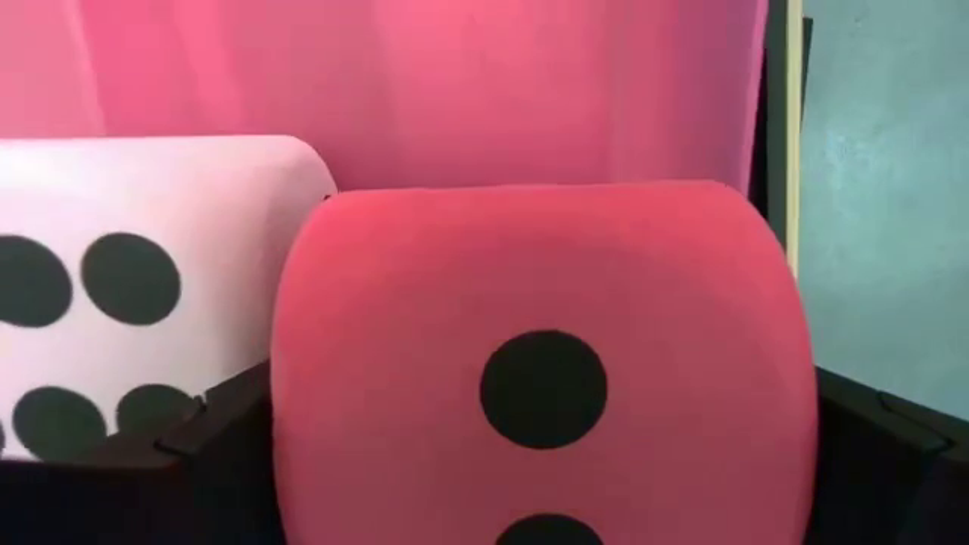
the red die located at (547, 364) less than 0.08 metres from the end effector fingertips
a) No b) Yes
b) Yes
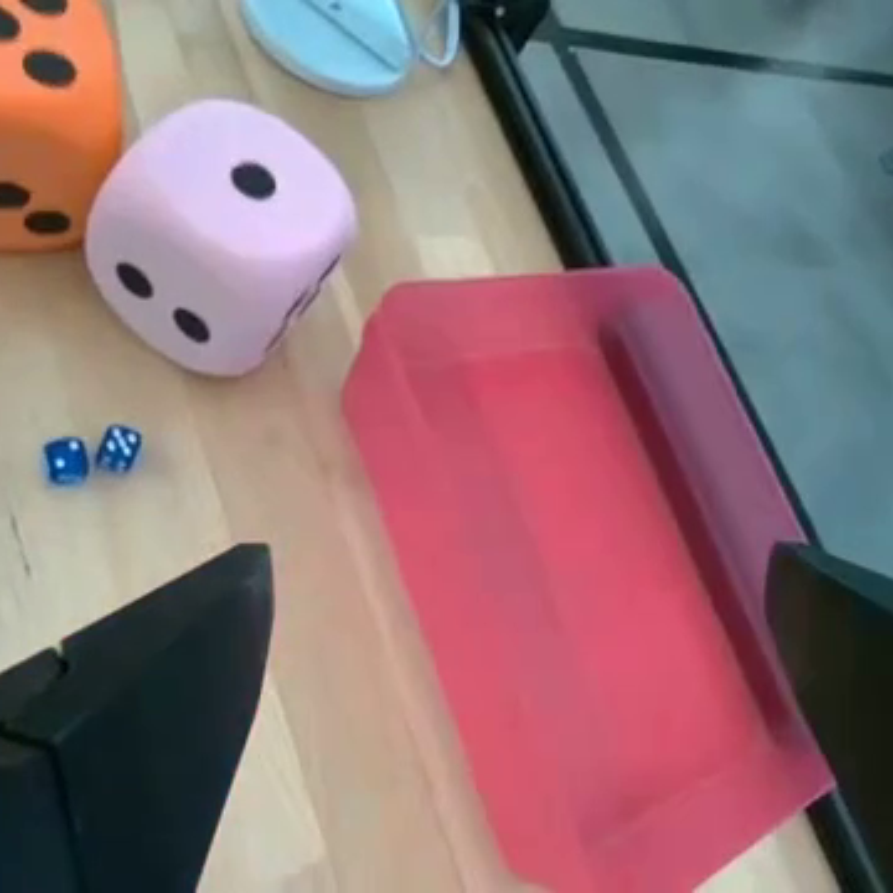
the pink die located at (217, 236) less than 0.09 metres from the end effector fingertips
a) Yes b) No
b) No
